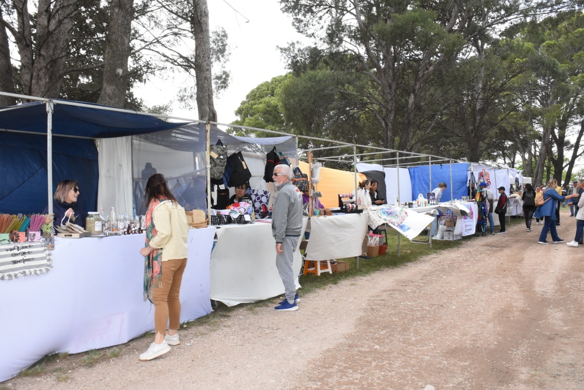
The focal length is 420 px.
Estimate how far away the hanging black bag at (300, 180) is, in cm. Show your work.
Edge pixels: (295, 167), (307, 191)
Actual span ~ 35.5 cm
Span in pixels = sqrt((307 - 295)**2 + (191 - 167)**2) = 27 px
Depth = focal length * actual span / span in pixels = 420 * 35.5 / 27 = 552.2 cm
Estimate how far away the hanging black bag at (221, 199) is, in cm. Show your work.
Edge pixels: (225, 188), (219, 209)
Actual span ~ 28.6 cm
Span in pixels = sqrt((225 - 219)**2 + (209 - 188)**2) = 22 px
Depth = focal length * actual span / span in pixels = 420 * 28.6 / 22 = 546.0 cm
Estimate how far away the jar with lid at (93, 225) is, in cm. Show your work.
Edge pixels: (94, 211), (94, 235)
Actual span ~ 18.9 cm
Span in pixels = 235 - 211 = 24 px
Depth = focal length * actual span / span in pixels = 420 * 18.9 / 24 = 330.7 cm
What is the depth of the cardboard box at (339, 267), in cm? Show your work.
Edge pixels: (331, 267), (349, 265)
Actual span ~ 27.2 cm
Span in pixels = sqrt((349 - 331)**2 + (267 - 265)**2) = 18 px
Depth = focal length * actual span / span in pixels = 420 * 27.2 / 18 = 634.7 cm
